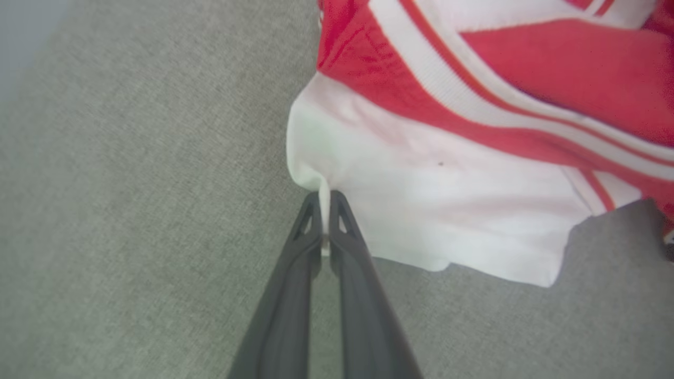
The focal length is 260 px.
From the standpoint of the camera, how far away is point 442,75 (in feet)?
0.28

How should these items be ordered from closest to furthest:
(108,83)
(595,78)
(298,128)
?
(595,78) → (298,128) → (108,83)

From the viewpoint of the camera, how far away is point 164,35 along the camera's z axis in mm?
132

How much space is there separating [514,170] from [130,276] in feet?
0.60

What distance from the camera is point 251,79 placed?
12.5 centimetres

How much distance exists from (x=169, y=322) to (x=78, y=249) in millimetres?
61

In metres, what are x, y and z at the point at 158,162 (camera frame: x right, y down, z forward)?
(-0.086, -0.009, 0.124)

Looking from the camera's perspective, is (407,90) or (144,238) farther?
(144,238)

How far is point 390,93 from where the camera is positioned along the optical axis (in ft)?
0.33

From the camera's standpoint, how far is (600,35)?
74 millimetres

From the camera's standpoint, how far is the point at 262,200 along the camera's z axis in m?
0.12

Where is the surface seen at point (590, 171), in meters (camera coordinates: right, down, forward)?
(0.107, -0.004, 0.102)

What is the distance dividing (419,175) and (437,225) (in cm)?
2.3

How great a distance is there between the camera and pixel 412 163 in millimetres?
110

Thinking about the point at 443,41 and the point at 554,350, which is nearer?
the point at 443,41

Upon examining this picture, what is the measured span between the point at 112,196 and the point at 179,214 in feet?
0.12

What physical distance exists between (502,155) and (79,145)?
209 millimetres

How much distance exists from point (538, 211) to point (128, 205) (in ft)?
0.62

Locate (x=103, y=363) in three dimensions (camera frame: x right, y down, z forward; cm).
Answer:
(-11.3, 9.0, 11.8)

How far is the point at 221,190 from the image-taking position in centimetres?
12.1

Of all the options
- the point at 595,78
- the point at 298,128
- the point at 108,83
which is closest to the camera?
the point at 595,78

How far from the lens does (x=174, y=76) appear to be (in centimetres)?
12.8
